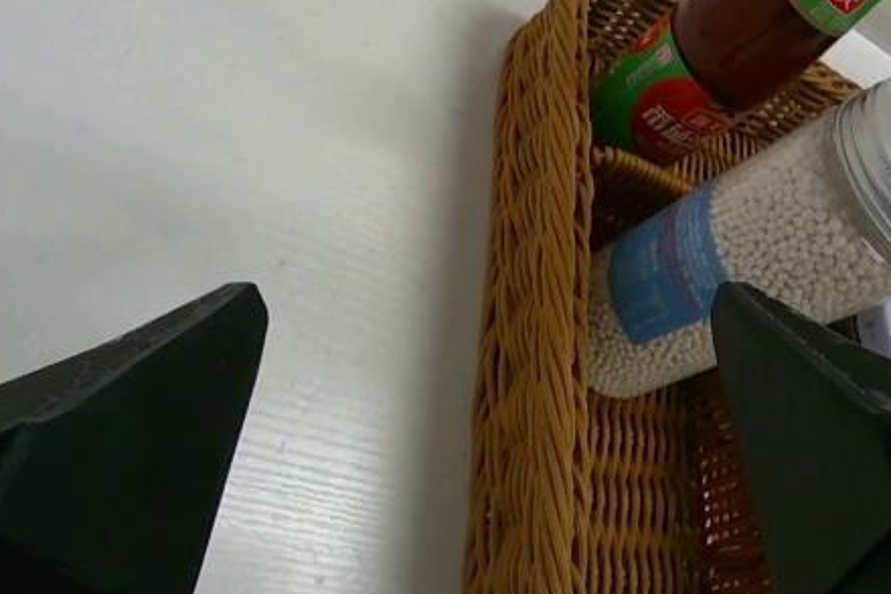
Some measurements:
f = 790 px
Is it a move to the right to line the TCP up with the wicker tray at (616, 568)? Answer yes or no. Yes.
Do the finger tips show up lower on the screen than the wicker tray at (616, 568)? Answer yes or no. No.
